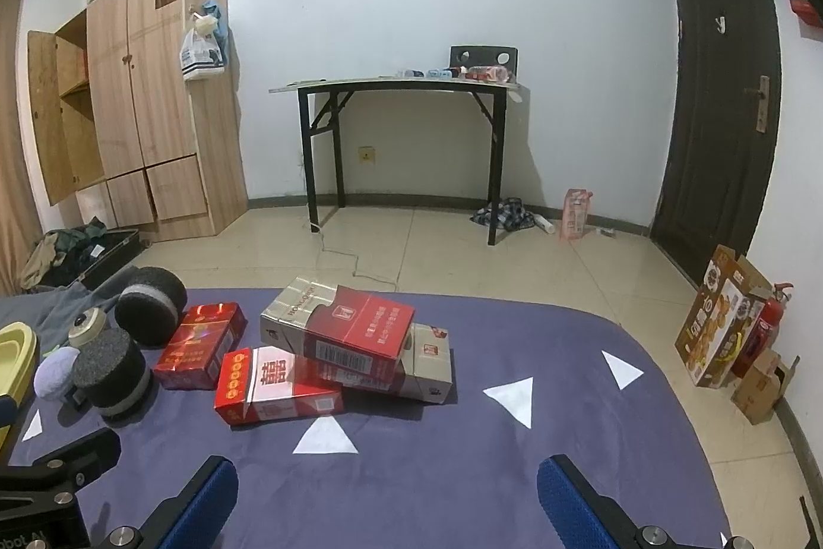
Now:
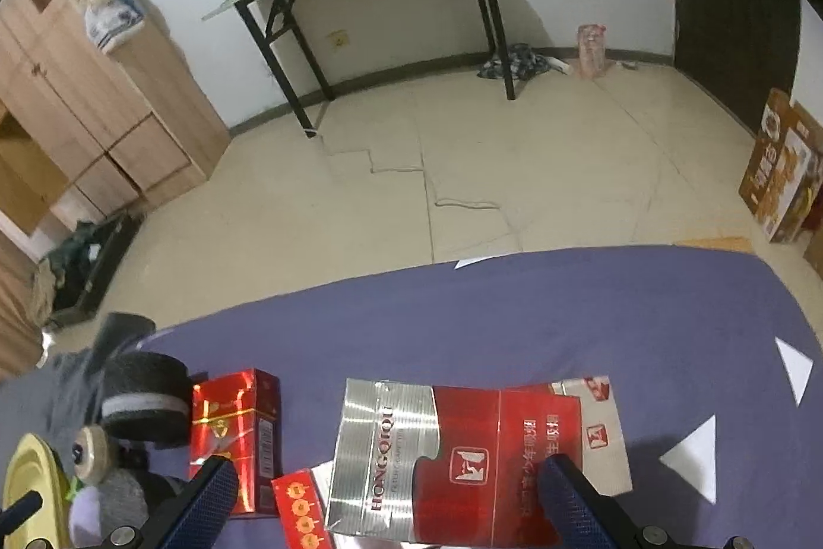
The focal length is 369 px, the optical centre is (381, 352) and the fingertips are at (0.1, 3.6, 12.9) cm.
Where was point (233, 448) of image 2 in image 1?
[203, 336]
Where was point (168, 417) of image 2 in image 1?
[165, 318]
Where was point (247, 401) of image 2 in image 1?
[225, 315]
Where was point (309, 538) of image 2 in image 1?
[233, 382]
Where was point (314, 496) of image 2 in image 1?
[248, 361]
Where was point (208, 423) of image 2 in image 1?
[192, 326]
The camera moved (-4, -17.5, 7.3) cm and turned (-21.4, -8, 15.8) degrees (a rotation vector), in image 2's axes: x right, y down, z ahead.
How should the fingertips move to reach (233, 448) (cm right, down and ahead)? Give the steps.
Same point in image 1: (203, 336)
Lens distortion: small
Corrected for the turn = (203, 336) rotated by (21.4, 8, -15.8) degrees = (237, 240)
Shift in y = 240 - 448 = -208 px
Pixels from centre = 240 - 352 = -112 px
Depth = (focal length * move down - pixels from centre * move ahead) / shift = (369 * (-17.5) - (-112) * 7.3) / (-208) = (-6457.5 - (-817.6)) / (-208) = -5639.9 / (-208) = 27.1 cm
Right of the camera: about -11.8 cm
Down from the camera: about 7.6 cm
Offset = (right, down, depth) - fingertips = (-11.8, 7.6, 27.1) - (0.1, 3.6, 12.9) = (-11.9, 4.0, 14.2) cm
Between the fingers? no
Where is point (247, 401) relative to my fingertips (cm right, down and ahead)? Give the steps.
Same point in image 1: (225, 315)
Lens distortion: small
Corrected for the turn = (225, 315) rotated by (21.4, 8, -15.8) degrees = (248, 212)
Shift in y = 212 - 401 = -189 px
Pixels from centre = 212 - 352 = -140 px
Depth = (focal length * move down - pixels from centre * move ahead) / shift = (369 * (-17.5) - (-140) * 7.3) / (-189) = (-6457.5 - (-1022)) / (-189) = -5435.5 / (-189) = 28.8 cm
Right of the camera: about -11.0 cm
Down from the camera: about 4.1 cm
Offset = (right, down, depth) - fingertips = (-11.0, 4.1, 28.8) - (0.1, 3.6, 12.9) = (-11.1, 0.5, 15.9) cm
Between the fingers? no
